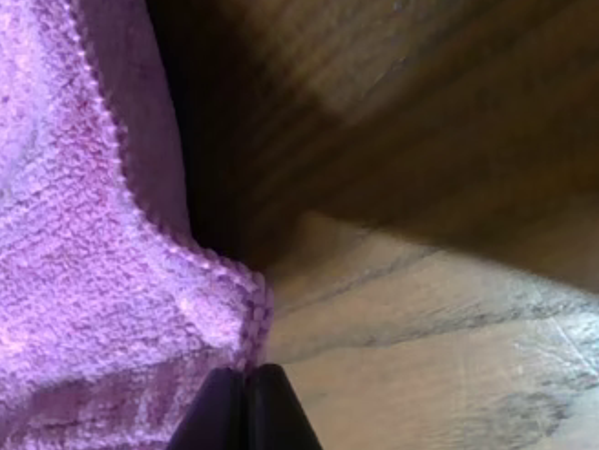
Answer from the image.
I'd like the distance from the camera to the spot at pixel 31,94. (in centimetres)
14.9 centimetres or so.

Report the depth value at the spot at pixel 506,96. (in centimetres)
The depth is 8.6 centimetres.

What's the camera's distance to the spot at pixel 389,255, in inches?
Depth: 4.3 inches.

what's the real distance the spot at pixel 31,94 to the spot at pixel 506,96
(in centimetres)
I get 11.9 centimetres.

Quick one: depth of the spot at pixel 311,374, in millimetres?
The depth is 138 millimetres.

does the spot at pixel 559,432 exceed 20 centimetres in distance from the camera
No.

